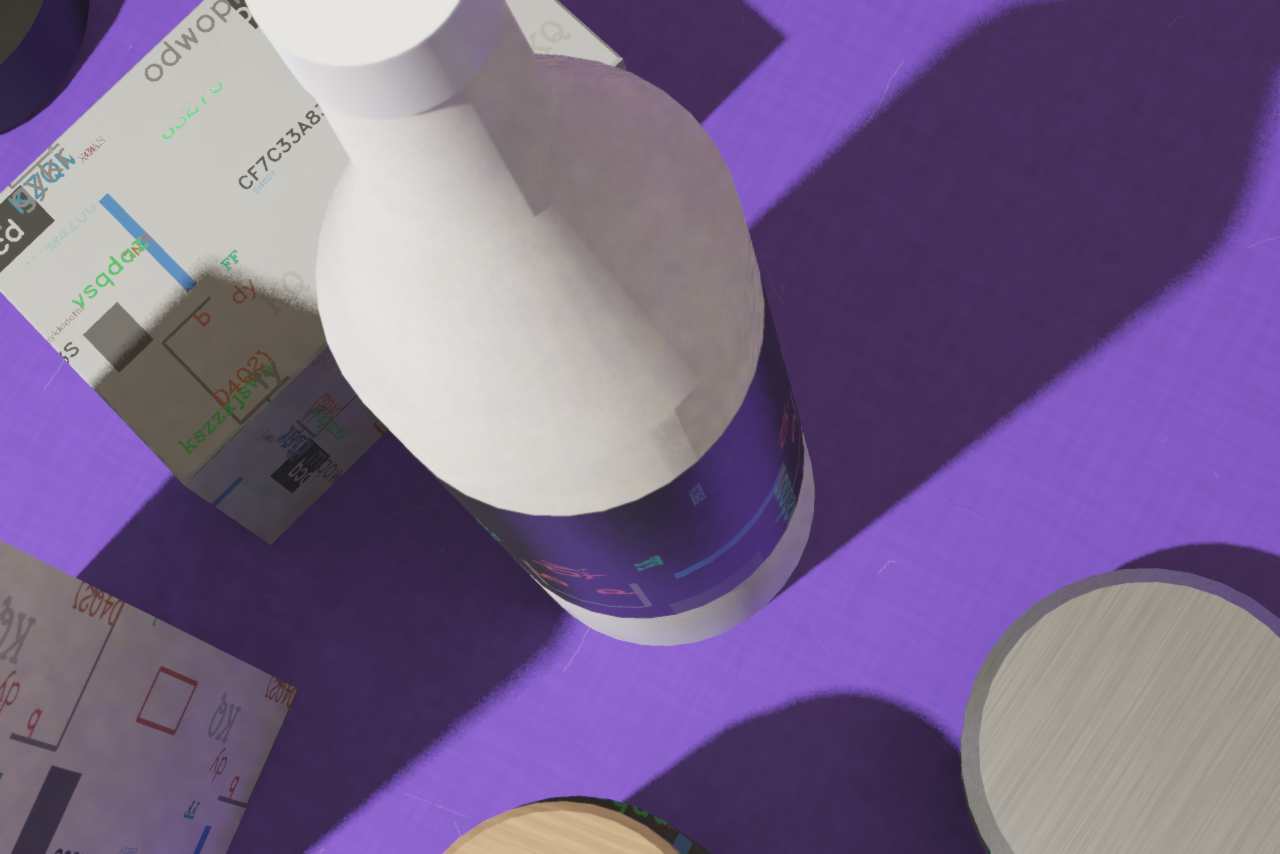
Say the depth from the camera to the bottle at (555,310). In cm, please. 34.8 centimetres
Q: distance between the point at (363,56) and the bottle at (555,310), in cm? 8.2 centimetres
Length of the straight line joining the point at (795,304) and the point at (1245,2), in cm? 14.1 centimetres
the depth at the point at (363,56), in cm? 27.3 centimetres
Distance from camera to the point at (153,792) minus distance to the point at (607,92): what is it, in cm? 13.7 centimetres
